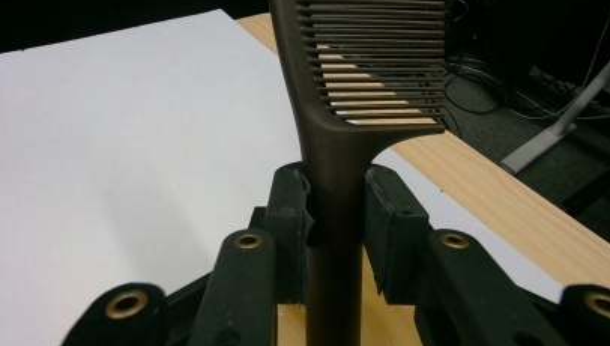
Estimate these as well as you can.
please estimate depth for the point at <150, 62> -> Roughly 14.7 inches
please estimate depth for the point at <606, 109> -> Roughly 54.9 inches
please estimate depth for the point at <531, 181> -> Roughly 47.4 inches
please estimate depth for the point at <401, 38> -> Roughly 3.6 inches
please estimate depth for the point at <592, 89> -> Roughly 45.4 inches
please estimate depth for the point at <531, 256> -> Roughly 10.4 inches
